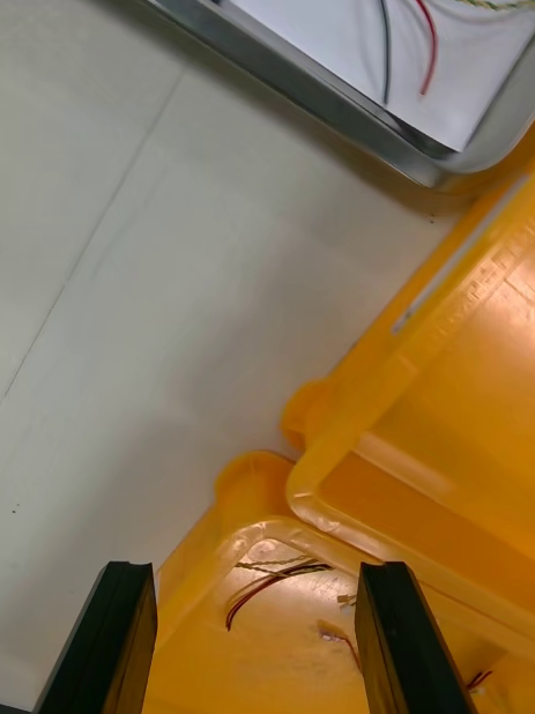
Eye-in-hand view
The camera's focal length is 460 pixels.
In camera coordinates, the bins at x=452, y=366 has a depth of 276 millimetres.
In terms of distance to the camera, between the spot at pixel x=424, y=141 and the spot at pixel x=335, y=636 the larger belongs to the spot at pixel x=335, y=636.
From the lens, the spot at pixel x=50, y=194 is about 214 millimetres away.
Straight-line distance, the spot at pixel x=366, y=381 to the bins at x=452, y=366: 98 millimetres.
